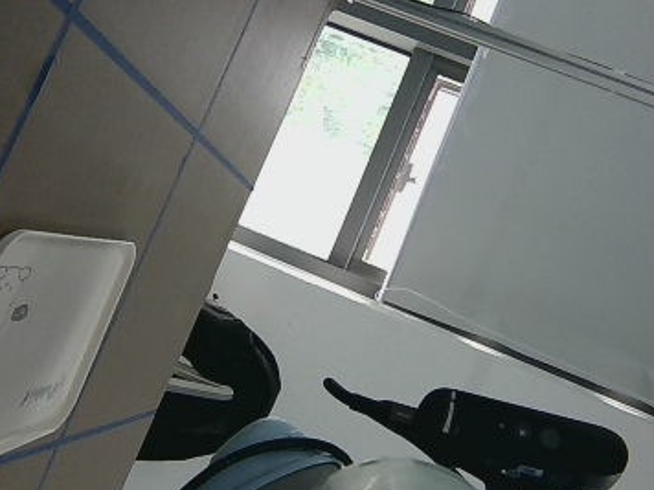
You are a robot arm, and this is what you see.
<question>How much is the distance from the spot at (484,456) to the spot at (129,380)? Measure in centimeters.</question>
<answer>My estimate is 87 centimeters.</answer>
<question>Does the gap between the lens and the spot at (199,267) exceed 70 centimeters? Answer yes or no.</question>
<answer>Yes</answer>
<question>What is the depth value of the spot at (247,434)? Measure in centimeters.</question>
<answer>I'd say 48 centimeters.</answer>
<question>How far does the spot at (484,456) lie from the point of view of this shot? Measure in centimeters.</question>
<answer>37 centimeters or so.</answer>
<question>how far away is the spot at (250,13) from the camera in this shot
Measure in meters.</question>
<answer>Roughly 1.03 meters.</answer>
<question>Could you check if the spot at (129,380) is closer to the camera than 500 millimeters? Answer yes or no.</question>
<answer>No</answer>
